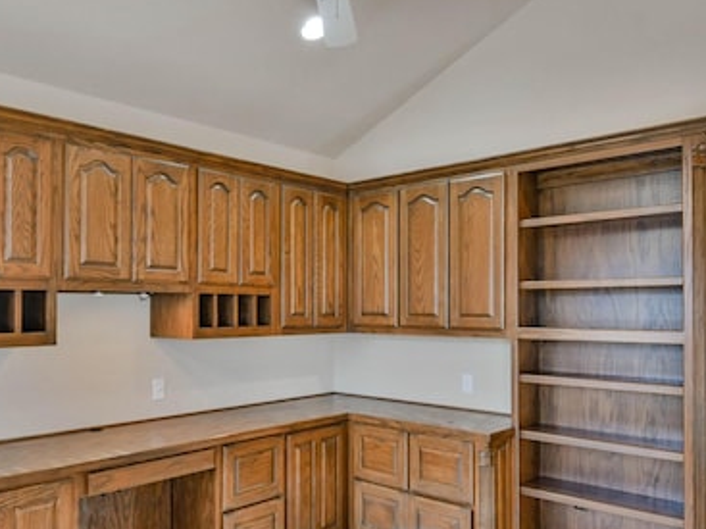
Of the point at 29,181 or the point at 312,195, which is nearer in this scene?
the point at 29,181

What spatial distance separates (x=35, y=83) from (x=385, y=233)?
2206 mm

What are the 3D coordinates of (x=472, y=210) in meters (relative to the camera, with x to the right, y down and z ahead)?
(0.71, -0.32, 3.91)

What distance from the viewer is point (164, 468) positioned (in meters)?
3.11

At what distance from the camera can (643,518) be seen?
10.5ft

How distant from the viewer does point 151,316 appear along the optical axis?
376 cm

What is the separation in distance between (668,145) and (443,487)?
7.08 feet

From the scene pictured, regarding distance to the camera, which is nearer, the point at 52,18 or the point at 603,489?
the point at 52,18

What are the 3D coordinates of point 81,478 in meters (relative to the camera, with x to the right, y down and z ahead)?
(-1.21, 0.96, 2.81)

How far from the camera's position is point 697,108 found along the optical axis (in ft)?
11.3

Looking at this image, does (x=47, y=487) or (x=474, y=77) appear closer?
(x=47, y=487)

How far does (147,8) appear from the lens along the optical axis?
3.14 meters

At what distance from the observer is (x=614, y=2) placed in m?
3.64

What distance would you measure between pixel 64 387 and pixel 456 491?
2.22 meters

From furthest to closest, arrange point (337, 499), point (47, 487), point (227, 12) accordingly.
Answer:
point (337, 499) > point (227, 12) > point (47, 487)

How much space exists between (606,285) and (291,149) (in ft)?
7.88

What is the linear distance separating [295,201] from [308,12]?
1.17m

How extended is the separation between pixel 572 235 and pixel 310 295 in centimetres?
167

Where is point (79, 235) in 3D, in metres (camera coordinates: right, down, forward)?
(-1.31, -0.13, 3.10)

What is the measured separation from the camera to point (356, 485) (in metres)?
4.03

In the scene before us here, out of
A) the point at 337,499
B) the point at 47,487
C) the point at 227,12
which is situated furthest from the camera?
the point at 337,499

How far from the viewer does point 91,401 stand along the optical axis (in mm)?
3457

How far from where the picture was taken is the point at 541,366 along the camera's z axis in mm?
3898
